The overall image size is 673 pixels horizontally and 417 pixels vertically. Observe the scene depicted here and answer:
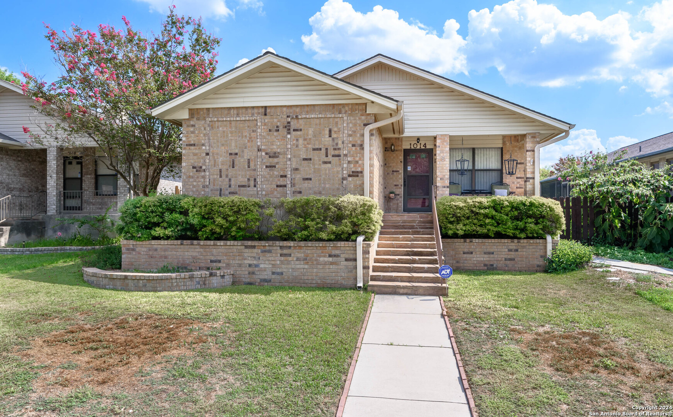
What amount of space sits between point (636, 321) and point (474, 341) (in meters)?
2.49

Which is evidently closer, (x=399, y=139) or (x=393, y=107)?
(x=393, y=107)

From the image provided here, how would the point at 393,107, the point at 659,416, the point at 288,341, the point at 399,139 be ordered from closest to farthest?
the point at 659,416, the point at 288,341, the point at 393,107, the point at 399,139

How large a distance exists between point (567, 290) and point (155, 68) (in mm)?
13179

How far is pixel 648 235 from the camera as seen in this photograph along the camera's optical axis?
9.93 m

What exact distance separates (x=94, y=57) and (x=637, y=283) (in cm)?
1526

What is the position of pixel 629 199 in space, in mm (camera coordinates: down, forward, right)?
(-268, 10695, 8292)

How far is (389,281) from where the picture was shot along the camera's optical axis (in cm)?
742

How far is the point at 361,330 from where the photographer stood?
500 centimetres

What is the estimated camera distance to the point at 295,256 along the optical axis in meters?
7.73

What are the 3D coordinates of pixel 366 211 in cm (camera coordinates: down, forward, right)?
(6, 771, 62)

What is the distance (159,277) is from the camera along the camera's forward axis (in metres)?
7.22

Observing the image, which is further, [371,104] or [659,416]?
[371,104]

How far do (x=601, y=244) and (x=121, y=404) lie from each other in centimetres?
1230

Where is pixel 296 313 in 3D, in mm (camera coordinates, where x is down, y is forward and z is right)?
(1572, 5652, -602)

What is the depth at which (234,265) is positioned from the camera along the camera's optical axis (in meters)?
7.95

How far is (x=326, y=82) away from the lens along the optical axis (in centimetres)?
865

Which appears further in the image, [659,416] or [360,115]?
[360,115]

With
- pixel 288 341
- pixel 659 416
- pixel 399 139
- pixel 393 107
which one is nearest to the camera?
pixel 659 416

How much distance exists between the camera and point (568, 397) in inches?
128

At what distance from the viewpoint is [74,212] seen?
15.1 m

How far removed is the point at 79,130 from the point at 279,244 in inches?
350

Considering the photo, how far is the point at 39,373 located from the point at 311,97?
7.07m
